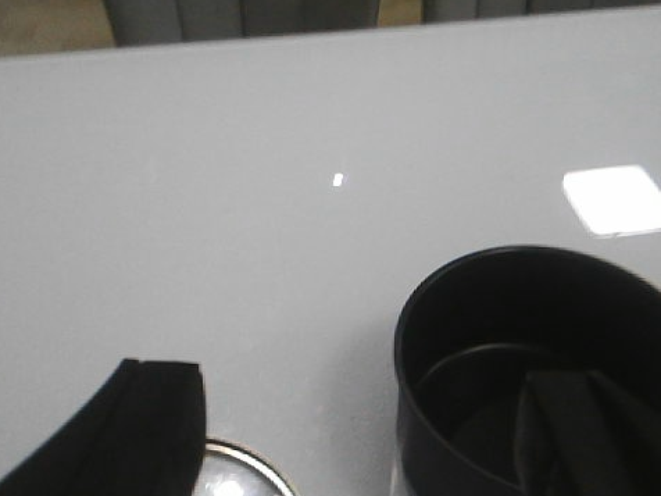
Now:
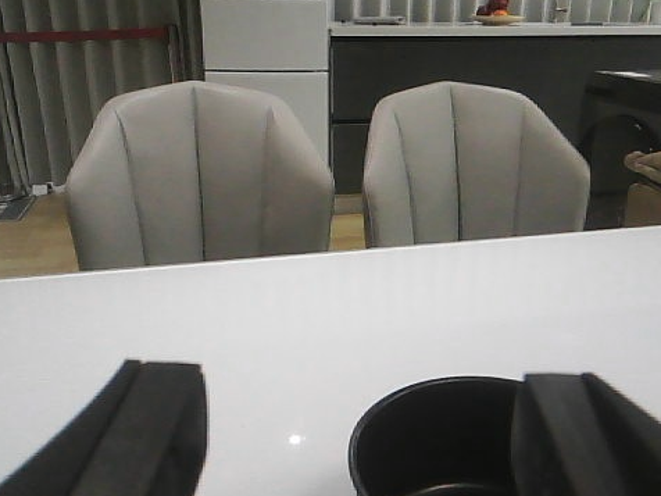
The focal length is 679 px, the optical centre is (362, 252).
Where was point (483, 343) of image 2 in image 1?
[545, 163]
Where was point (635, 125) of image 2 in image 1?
out of view
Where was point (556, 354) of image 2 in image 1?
[625, 180]
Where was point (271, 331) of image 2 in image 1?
[313, 141]
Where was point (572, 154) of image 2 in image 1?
out of view
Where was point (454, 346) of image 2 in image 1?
[512, 166]
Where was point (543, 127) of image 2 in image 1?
out of view
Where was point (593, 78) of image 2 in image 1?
out of view
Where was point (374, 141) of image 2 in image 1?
out of view
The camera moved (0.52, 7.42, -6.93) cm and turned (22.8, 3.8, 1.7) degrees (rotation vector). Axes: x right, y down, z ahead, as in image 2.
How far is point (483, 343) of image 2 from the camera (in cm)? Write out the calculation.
Same point in image 1: (545, 163)
Lens distortion: small
Corrected for the turn = (545, 163) rotated by (-22.8, -3.8, -1.7) degrees = (502, 433)
Disparity in y = 433 - 343 = 90 px
Pixels from centre = 433 - 252 = 181 px
Depth = (focal length * move down - pixels from centre * move ahead) / disparity = (679 * 7.42 - 181 * (-6.93)) / 90 = (5038.18 - (-1254.33)) / 90 = 6292.51 / 90 = 69.9 cm
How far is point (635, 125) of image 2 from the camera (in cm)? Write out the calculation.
Same point in image 1: out of view, so can't triangulate
Estimated depth: about 216.7 cm
